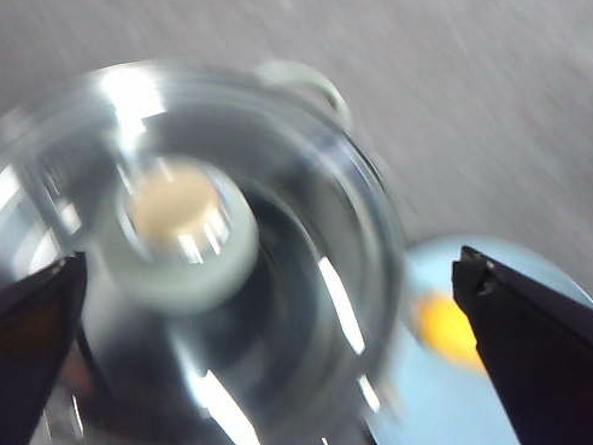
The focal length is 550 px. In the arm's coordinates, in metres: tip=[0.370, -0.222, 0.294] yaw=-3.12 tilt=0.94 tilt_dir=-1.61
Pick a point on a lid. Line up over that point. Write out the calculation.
Lid: at (230, 218)
Spot straight below the gripper: (242, 425)
Offset right in the picture ≈ -0.012 m
Offset up in the picture ≈ 0.064 m
Picture right, in the arm's axes = (cos(yaw), sin(yaw)) = (cos(-3.12), sin(-3.12)) = (-1.000, -0.022)
Picture up, in the arm's axes = (-sin(yaw), cos(yaw)) = (0.022, -1.000)
Move = offset right × picture right + offset up × picture up = -0.012 × (-1.000, -0.022) + 0.064 × (0.022, -1.000) = (0.013, -0.064) m
Goal = tip + move = (0.370, -0.222) + (0.013, -0.064) = (0.383, -0.286) m
Length of the move = √(0.013² + (-0.064)²) = 0.065 m
Lined up to begin with (within 0.02 m)? 0.065 ≥ 0.02, so no
